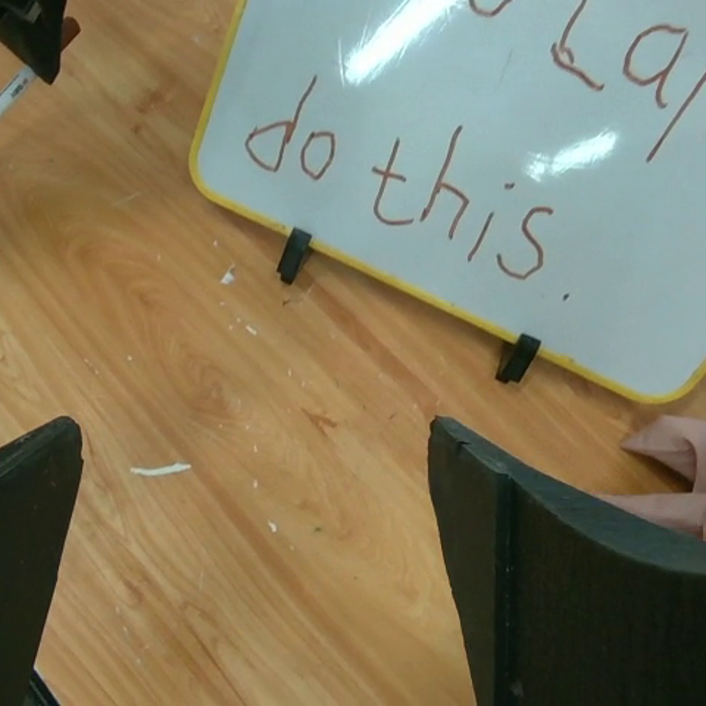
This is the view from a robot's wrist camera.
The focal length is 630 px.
> If I wanted my jaws lined up with the whiteboard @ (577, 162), how far would I slide sideways?
right 6.8 inches
> What is the depth gap between the gripper fingertips and the whiteboard, along the approach direction only?
9.0 inches
> Is the marker @ (22, 80) within a radius of 20 inches around the gripper fingertips? Write 1 for yes and 0 for no.
1
